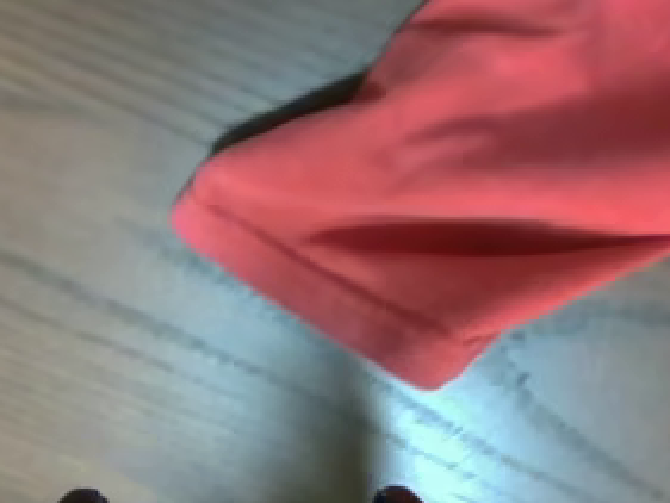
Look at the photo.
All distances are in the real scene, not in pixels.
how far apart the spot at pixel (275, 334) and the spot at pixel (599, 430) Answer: 4.5 inches
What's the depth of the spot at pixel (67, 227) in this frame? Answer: 10.8 inches
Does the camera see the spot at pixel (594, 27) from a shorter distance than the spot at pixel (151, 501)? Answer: yes
